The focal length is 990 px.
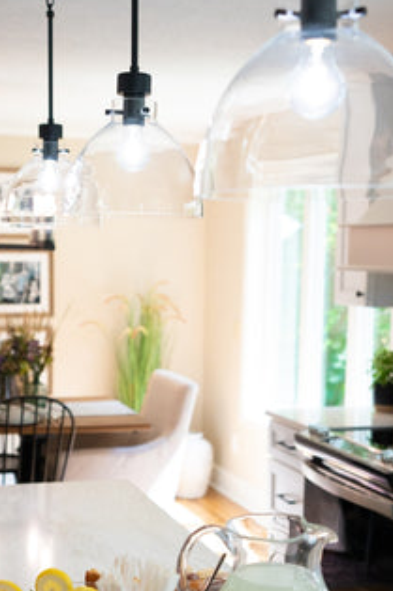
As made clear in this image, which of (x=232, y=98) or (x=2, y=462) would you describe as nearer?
(x=232, y=98)

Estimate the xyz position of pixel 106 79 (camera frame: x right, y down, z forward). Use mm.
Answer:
(-438, -1041, 4798)

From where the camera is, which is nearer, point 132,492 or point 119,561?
point 119,561

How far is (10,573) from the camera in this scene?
221 centimetres

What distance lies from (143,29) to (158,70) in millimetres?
834

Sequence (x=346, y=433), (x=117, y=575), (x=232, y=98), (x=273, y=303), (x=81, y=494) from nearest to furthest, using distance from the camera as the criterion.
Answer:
(x=232, y=98) → (x=117, y=575) → (x=81, y=494) → (x=346, y=433) → (x=273, y=303)

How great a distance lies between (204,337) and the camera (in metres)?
7.26

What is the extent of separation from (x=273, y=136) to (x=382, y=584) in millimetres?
2641

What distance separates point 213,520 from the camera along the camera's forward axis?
20.3 ft

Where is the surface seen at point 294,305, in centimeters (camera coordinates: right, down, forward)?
(60, 7, 609)

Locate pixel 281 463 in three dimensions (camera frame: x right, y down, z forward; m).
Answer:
(0.37, 0.74, 4.31)

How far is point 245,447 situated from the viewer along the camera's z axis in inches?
256

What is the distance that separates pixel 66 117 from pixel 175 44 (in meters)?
2.38

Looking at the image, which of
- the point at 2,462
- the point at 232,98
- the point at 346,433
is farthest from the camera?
the point at 2,462

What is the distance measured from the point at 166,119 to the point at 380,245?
2430 mm

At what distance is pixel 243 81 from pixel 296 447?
10.4ft

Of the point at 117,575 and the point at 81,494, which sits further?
the point at 81,494

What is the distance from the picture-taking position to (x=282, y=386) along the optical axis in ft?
20.5

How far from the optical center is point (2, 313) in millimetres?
6781

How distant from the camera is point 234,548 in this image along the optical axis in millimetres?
1434

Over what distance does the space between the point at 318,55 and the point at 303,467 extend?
3108 millimetres

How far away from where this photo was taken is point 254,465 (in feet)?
20.8

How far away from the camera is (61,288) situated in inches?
273
